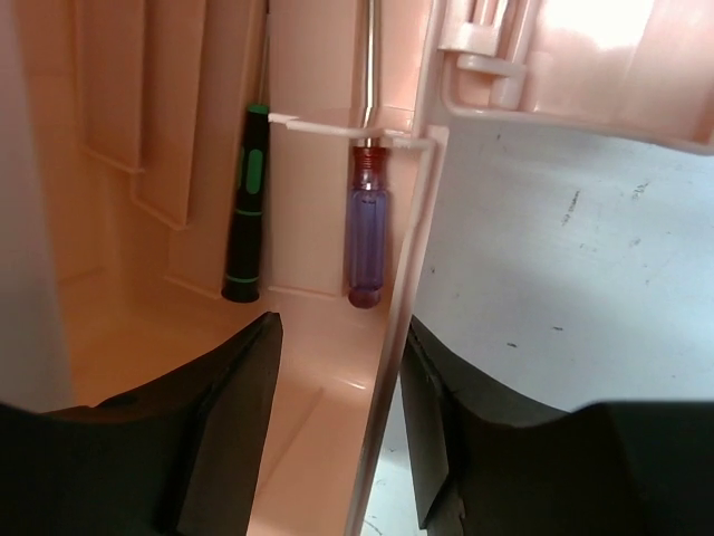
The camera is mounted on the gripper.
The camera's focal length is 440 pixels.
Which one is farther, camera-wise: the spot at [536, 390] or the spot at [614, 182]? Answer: The spot at [536, 390] is the more distant one.
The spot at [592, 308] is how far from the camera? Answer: It's 19.0 cm away.
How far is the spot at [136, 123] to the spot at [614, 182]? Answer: 22.3 cm or so.
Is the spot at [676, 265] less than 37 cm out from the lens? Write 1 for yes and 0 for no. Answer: 1
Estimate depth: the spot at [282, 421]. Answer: Close to 22.2 cm.
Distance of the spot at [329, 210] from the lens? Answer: 20.9 cm or so.
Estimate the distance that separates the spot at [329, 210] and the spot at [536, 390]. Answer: It comes to 13.3 cm.
